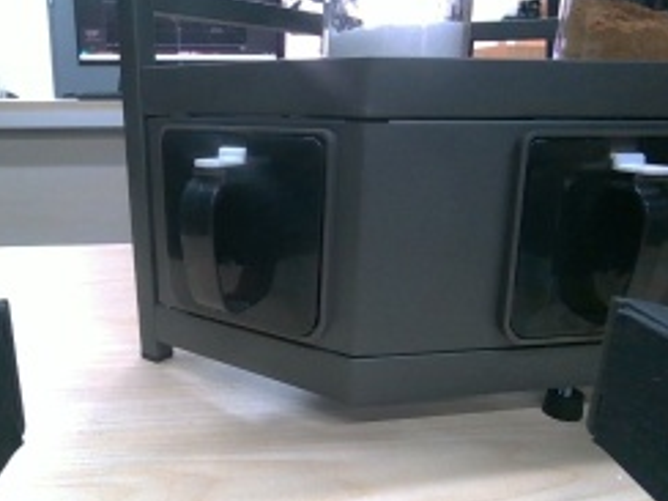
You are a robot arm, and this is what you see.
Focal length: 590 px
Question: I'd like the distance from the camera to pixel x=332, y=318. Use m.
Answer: 0.153 meters or so.

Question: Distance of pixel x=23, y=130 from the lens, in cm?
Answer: Roughly 142.3 centimeters.

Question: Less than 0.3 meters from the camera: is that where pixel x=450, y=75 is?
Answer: yes

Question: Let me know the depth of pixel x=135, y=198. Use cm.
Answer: Pixel x=135, y=198 sits about 17.9 centimeters away.

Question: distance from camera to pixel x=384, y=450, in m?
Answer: Looks like 0.158 meters.

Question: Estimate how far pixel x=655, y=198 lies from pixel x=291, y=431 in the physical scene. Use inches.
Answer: About 4.3 inches, straight-line.

